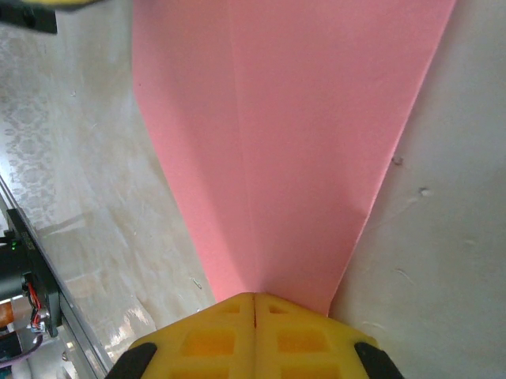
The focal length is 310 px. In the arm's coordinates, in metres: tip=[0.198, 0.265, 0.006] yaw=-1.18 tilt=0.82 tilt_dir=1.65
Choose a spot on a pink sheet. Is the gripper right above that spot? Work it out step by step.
Pink sheet: at (277, 102)
Where the gripper would land: (261, 306)
Error right in the image: about 0.005 m
Error up in the image: about 0.060 m
Image right, in the arm's axes = (cos(yaw), sin(yaw)) = (cos(-1.18), sin(-1.18)) = (0.381, -0.925)
Image up, in the arm's axes = (-sin(yaw), cos(yaw)) = (0.925, 0.381)
Move = error right * image right + error up * image up = 0.005 * (0.381, -0.925) + 0.060 * (0.925, 0.381) = (0.057, 0.018) m
Goal = tip + move = (0.198, 0.265) + (0.057, 0.018) = (0.255, 0.283) m
Distance to move = sqrt(0.057^2 + 0.018^2) = 0.060 m
Lined up (within 0.02 m)? 0.060 >= 0.02, so no
